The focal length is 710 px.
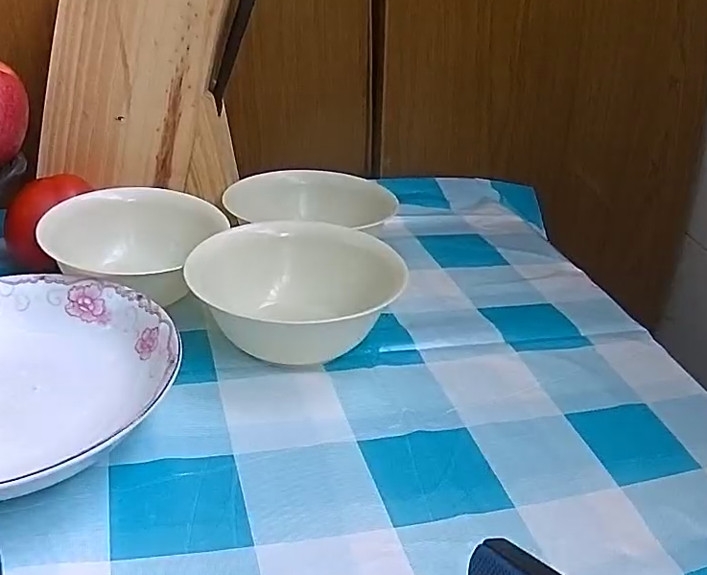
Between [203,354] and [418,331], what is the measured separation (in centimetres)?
12.6

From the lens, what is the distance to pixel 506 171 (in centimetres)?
66.5

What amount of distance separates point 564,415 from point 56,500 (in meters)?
0.248

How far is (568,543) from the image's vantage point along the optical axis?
27.2 centimetres

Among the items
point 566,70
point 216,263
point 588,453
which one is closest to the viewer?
point 588,453

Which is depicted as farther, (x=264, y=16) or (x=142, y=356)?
(x=264, y=16)

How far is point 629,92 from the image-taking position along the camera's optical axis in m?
0.659

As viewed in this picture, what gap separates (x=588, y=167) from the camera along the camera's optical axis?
2.255 ft

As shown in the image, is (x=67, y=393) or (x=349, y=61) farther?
(x=349, y=61)

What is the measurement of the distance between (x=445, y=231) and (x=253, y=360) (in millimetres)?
237

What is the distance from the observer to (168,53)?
45.2 centimetres

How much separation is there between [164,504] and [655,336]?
2.331 feet

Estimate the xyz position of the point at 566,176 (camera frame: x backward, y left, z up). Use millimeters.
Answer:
(-685, -212, 112)

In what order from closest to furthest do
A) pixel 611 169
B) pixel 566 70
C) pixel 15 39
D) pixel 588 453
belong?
pixel 588 453, pixel 15 39, pixel 566 70, pixel 611 169

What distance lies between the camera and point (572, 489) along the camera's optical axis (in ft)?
0.993

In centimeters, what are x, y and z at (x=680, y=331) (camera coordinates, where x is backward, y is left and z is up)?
(-78.3, -38.8, -4.1)

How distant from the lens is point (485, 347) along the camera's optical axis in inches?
16.07

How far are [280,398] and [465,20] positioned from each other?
39.6 centimetres

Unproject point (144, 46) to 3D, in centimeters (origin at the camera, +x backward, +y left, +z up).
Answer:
(-44.8, 13.4, 16.5)

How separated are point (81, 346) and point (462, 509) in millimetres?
211

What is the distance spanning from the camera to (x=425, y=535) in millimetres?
272

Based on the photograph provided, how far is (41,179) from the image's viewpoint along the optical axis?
452 millimetres

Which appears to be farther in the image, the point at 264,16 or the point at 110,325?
the point at 264,16
